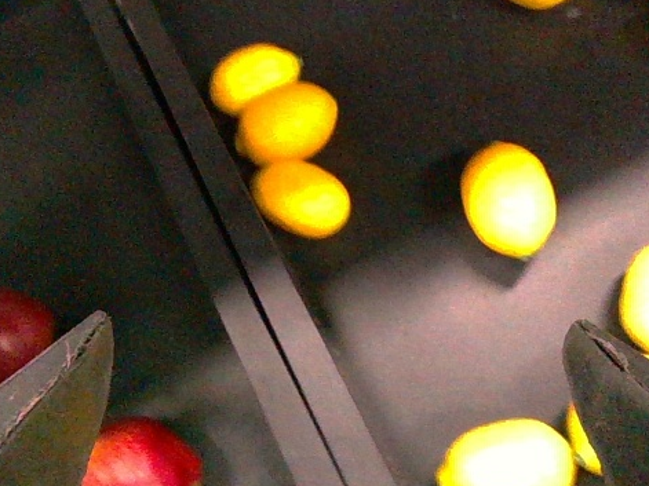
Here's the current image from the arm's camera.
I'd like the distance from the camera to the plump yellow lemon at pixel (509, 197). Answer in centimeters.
38.8 cm.
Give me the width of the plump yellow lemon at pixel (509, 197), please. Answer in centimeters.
6.6 cm.
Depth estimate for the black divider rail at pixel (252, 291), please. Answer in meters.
0.393 m.
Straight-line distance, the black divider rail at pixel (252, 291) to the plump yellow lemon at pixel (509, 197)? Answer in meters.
0.194 m.
